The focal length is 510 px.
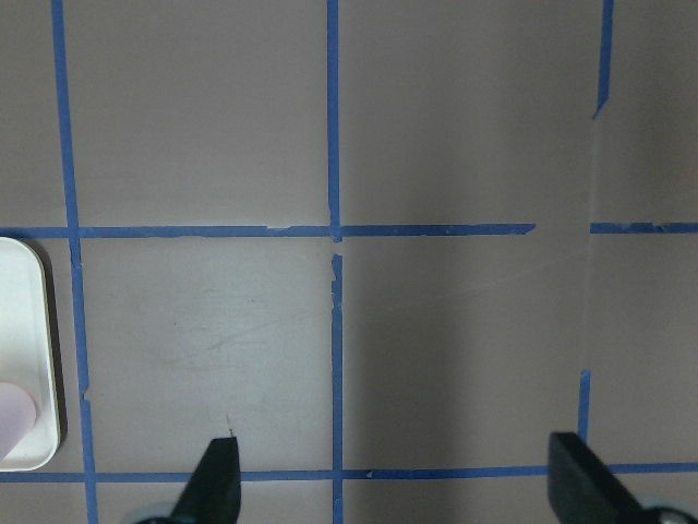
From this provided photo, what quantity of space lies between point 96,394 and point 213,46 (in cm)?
34.3

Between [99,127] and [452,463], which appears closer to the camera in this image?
[99,127]

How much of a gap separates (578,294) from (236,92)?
36.6 cm

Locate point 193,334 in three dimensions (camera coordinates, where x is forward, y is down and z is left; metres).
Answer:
(0.483, 0.069, 0.155)

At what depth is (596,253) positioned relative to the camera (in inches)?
18.84

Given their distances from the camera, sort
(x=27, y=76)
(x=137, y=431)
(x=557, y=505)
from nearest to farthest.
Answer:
(x=557, y=505) < (x=27, y=76) < (x=137, y=431)

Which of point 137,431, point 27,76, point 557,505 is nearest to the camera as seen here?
point 557,505

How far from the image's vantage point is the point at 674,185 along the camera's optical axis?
0.470 m

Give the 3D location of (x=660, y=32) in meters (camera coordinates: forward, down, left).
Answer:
(0.447, -0.202, -0.267)

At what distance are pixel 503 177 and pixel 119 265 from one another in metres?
0.362

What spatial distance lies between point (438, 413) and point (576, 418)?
13.7 centimetres

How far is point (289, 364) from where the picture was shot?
1.605 feet

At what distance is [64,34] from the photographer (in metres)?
0.437

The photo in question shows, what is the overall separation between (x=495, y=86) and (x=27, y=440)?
0.547 meters

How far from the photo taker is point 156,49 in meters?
0.441

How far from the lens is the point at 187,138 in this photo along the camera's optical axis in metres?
0.454

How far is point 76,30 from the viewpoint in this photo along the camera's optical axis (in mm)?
437

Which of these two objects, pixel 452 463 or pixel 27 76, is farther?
pixel 452 463

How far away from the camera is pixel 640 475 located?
514 mm

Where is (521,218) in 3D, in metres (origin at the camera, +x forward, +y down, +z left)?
(0.472, -0.040, -0.152)

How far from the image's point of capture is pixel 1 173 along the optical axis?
455 millimetres

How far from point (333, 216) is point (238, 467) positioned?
347 mm

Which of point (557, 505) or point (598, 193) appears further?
point (598, 193)
